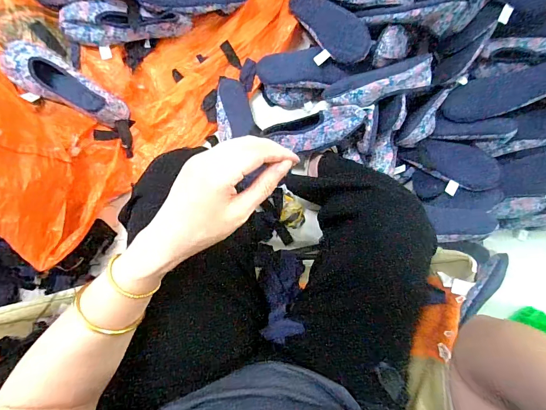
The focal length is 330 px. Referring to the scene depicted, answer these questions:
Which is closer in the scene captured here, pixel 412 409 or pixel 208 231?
pixel 208 231

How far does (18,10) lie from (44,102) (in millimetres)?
210

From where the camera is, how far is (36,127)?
68.3cm

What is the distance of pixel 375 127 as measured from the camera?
722 millimetres

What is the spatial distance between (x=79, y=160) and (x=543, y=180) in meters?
1.033

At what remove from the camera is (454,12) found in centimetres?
65.0

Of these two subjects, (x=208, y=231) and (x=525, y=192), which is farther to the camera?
(x=525, y=192)

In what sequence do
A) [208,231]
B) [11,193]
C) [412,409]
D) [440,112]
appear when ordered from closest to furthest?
[208,231] → [412,409] → [11,193] → [440,112]

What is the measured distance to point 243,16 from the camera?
821 millimetres

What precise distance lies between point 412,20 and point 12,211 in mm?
859

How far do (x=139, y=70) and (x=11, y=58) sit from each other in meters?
0.228

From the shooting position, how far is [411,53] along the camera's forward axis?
808 mm

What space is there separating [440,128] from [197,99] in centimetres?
60.3

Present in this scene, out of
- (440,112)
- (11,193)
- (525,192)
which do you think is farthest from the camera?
(440,112)

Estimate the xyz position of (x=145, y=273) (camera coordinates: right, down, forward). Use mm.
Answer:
(-103, 57, 281)

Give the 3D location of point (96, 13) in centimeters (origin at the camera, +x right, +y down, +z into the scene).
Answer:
(-36.5, -39.9, 72.4)

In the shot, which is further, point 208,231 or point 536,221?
point 536,221

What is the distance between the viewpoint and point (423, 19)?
67.0 centimetres

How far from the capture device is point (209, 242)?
0.275 m

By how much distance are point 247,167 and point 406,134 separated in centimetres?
63.7

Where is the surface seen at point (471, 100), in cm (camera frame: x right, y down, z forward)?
(49.4, -26.0, 77.2)

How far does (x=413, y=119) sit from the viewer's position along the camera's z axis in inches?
30.09

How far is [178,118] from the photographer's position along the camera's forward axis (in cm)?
77.6
